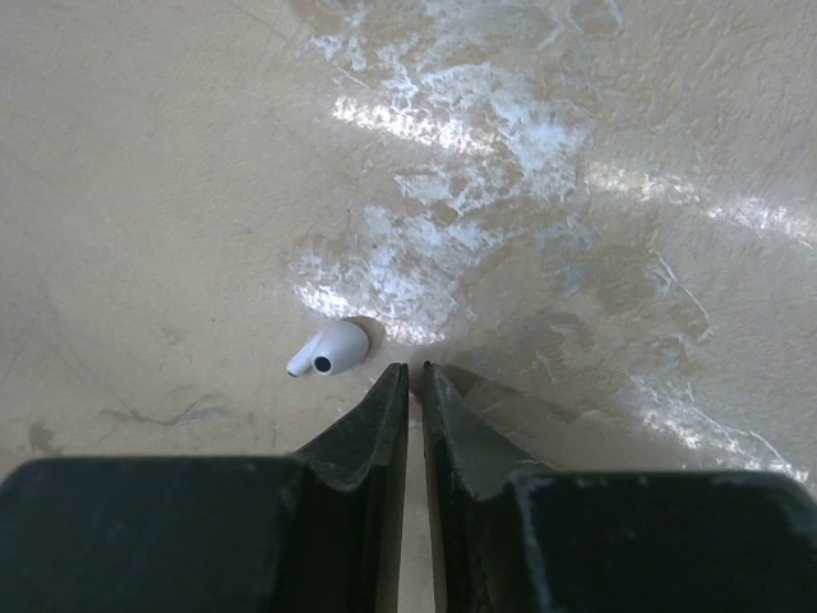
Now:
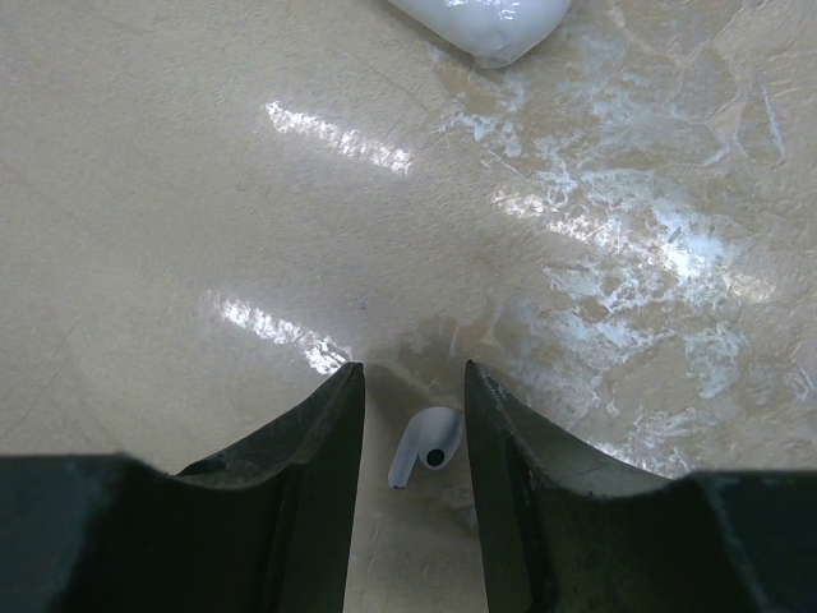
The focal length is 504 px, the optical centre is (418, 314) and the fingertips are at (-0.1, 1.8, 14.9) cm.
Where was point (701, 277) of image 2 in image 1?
[546, 169]
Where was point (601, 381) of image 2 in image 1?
[457, 285]
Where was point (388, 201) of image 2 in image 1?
[261, 129]
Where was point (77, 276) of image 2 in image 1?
[47, 225]
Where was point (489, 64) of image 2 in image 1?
out of view
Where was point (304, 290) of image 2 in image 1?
[203, 220]
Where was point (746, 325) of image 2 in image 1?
[597, 215]
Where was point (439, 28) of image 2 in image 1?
out of view
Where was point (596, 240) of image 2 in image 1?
[441, 142]
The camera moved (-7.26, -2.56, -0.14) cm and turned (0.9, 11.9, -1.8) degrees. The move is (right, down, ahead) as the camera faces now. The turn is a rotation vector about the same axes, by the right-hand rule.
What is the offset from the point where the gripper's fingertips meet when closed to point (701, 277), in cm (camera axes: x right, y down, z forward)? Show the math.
In image 1: (546, 169)
Lens distortion: small
With the camera's turn undone = (546, 169) rotated by (-0.9, -11.9, 1.8) degrees = (443, 184)
Parallax in x = 443 − 701 = -258 px
Pixels from centre = 443 − 418 = 25 px
Depth = (focal length × move right − pixels from centre × move ahead) / parallax = (504 × (-7.26) − 25 × (-0.14)) / (-258) = (-3659.04 − (-3.5)) / (-258) = -3655.54 / (-258) = 14.2 cm
Right of the camera = (x − centre x) × depth / focal length = (701 − 418) × 14.2 / 504 = 8.0 cm
Down from the camera = (y − centre y) × depth / focal length = (277 − 314) × 14.2 / 504 = -1.0 cm
Offset = (right, down, depth) − fingertips = (8.0, -1.0, 14.2) − (-0.1, 1.8, 14.9) = (8.1, -2.8, -0.7) cm
Between the fingers? no
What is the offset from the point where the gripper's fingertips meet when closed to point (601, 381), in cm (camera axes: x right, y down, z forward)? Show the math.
In image 1: (457, 285)
Lens distortion: small
With the camera's turn undone = (457, 285) rotated by (-0.9, -11.9, 1.8) degrees = (353, 292)
Parallax in x = 353 − 601 = -248 px
Pixels from centre = 353 − 418 = -65 px
Depth = (focal length × move right − pixels from centre × move ahead) / parallax = (504 × (-7.26) − (-65) × (-0.14)) / (-248) = (-3659.04 − 9.1) / (-248) = -3668.14 / (-248) = 14.8 cm
Right of the camera = (x − centre x) × depth / focal length = (601 − 418) × 14.8 / 504 = 5.4 cm
Down from the camera = (y − centre y) × depth / focal length = (381 − 314) × 14.8 / 504 = 2.0 cm
Offset = (right, down, depth) − fingertips = (5.4, 2.0, 14.8) − (-0.1, 1.8, 14.9) = (5.5, 0.2, -0.1) cm
Between the fingers? no
